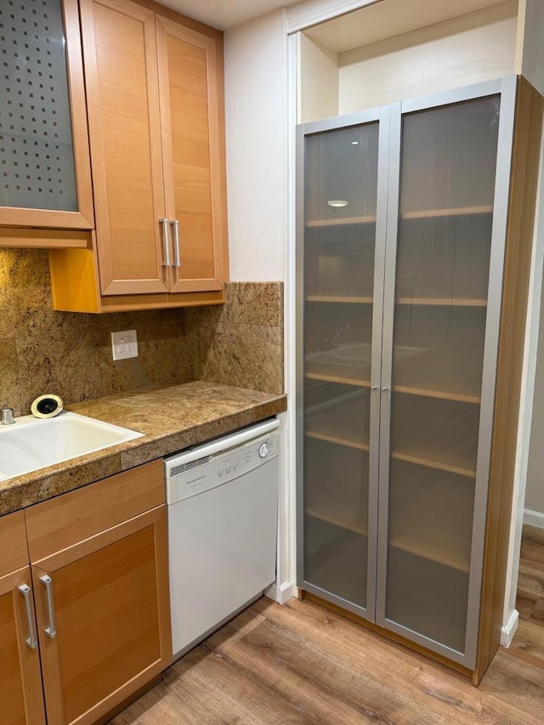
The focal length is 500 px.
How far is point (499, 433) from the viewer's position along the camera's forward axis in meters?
1.74

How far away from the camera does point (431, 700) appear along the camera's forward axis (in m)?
1.82

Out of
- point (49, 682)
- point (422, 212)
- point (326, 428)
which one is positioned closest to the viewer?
point (49, 682)

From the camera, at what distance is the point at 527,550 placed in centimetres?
271

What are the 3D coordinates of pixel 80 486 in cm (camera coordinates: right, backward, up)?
(-56, -148, -36)

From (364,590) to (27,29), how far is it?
238 cm

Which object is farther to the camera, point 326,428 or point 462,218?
point 326,428

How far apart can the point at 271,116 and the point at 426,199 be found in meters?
0.74

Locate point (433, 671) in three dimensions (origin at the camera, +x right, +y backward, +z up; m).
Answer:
(0.63, -1.96, -1.20)

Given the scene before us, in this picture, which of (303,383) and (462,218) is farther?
(303,383)

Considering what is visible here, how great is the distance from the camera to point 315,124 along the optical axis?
1.95 meters

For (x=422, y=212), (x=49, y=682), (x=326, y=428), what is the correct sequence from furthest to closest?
(x=326, y=428)
(x=422, y=212)
(x=49, y=682)

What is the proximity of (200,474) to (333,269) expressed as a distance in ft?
3.12

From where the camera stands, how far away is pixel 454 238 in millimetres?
1713

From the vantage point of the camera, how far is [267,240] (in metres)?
2.14

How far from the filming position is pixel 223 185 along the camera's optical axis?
222 centimetres

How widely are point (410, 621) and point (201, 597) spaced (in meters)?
0.84

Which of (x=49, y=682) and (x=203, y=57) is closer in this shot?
(x=49, y=682)

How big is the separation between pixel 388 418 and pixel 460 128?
1040mm

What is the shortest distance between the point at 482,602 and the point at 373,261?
51.3 inches

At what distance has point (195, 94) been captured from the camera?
6.73 ft

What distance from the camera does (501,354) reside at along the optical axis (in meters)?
1.66

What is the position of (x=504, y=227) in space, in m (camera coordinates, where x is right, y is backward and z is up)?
(0.72, -1.57, 0.42)
